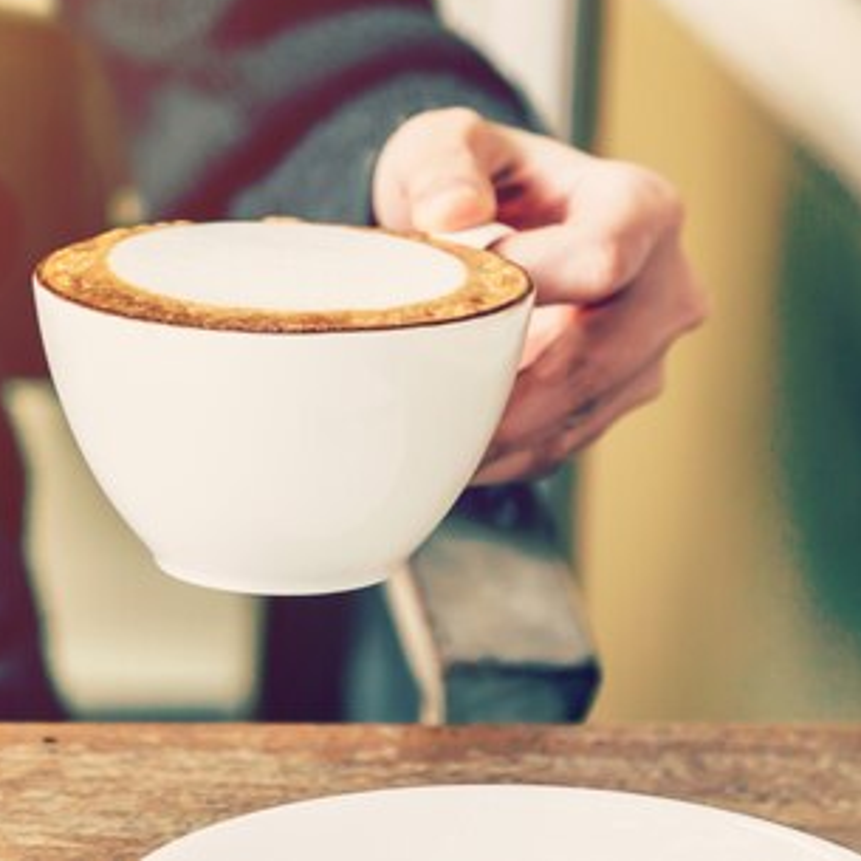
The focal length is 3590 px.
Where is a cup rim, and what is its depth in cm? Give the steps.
Position in the image: (184, 314)
Endpoints: (32, 275), (529, 292)
Apparent span = √((529 - 32)² + (292 - 275)²) = 497 px
True span ≈ 10.5 cm
Depth = focal length · true span / apparent span = 3590 · 10.5 / 497 = 75.8 cm
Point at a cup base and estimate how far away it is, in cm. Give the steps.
Position in the image: (272, 582)
Endpoints: (156, 566), (385, 580)
Apparent span = √((385 - 156)² + (580 - 566)²) = 229 px
True span ≈ 5.0 cm
Depth = focal length · true span / apparent span = 3590 · 5.0 / 229 = 78.4 cm
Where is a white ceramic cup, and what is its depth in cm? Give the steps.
Position in the image: (283, 390)
Endpoints: (52, 374), (503, 402)
Apparent span = √((503 - 52)² + (402 - 374)²) = 452 px
True span ≈ 9.4 cm
Depth = focal length · true span / apparent span = 3590 · 9.4 / 452 = 74.7 cm
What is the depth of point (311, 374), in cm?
72.9
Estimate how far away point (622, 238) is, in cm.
89.7
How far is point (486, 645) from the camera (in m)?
1.016
